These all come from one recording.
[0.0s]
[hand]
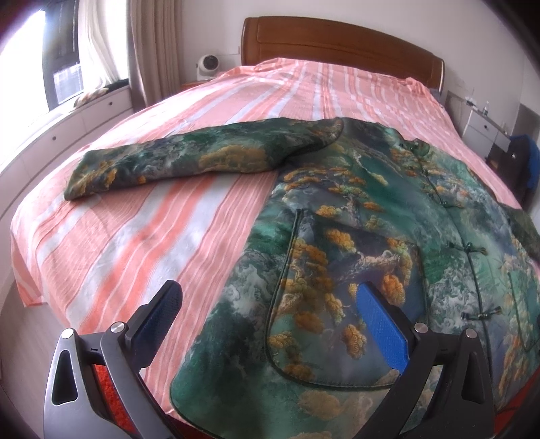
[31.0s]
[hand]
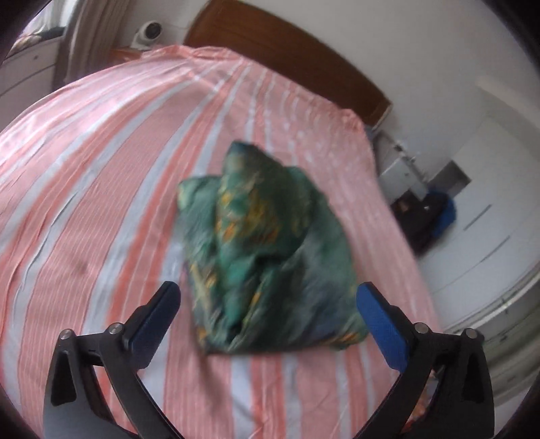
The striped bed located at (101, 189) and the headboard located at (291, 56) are 177.2 centimeters apart.
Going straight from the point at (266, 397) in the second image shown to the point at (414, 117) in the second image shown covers 298.3 centimeters.
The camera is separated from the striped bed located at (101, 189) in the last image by 23.2 centimeters.
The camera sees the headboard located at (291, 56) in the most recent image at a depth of 128.7 centimeters.
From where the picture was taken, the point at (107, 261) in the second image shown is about 19.3 centimeters away.
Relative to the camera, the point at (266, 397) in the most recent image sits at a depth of 20.2 centimeters.
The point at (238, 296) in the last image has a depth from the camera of 19.2 centimeters.
